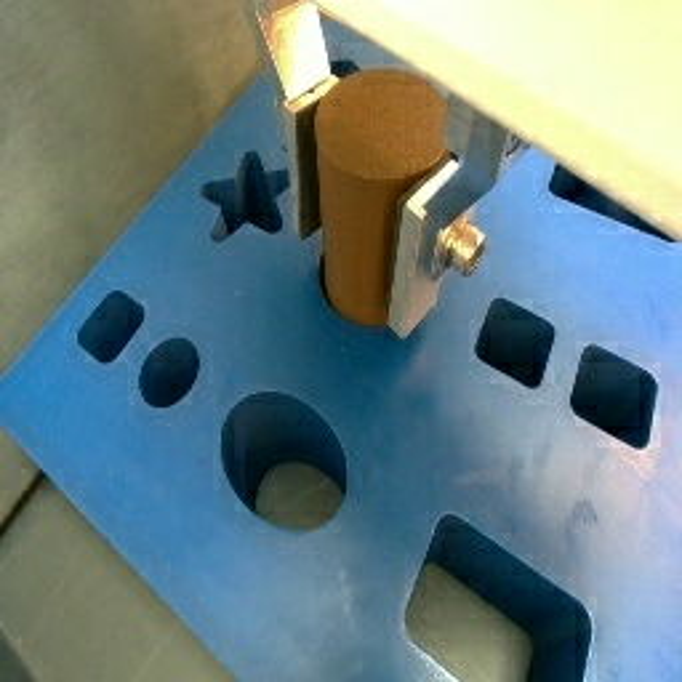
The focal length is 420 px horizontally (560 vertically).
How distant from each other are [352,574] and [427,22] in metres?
0.109

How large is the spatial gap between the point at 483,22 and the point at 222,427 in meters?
0.120

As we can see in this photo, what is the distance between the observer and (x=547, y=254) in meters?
0.169

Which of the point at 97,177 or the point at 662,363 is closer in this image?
the point at 662,363

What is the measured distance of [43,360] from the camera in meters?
0.162

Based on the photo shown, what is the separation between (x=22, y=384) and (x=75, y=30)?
137 mm

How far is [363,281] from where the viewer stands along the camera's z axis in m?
0.145

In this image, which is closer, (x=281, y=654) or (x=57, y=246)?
(x=281, y=654)

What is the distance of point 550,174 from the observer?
18.9 cm

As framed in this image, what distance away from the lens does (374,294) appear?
14.8cm

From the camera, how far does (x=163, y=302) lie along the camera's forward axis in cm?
17.4

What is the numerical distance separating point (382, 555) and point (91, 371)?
11.7 cm

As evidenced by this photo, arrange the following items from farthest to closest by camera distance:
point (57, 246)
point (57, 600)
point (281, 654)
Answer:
point (57, 246)
point (57, 600)
point (281, 654)

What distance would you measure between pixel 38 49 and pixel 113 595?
7.47 inches

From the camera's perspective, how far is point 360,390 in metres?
0.151

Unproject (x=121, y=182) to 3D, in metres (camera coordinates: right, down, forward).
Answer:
(-0.109, -0.063, 0.214)

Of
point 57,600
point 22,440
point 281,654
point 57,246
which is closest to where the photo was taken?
point 281,654

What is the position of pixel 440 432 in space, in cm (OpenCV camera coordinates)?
(3.7, 2.3, 14.1)

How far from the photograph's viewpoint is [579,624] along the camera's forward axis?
11.7cm

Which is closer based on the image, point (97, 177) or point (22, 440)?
point (22, 440)

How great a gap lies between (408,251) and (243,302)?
0.074 meters

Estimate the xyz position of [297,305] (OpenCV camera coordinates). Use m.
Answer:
(-0.014, -0.012, 0.167)

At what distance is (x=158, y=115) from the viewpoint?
0.226m
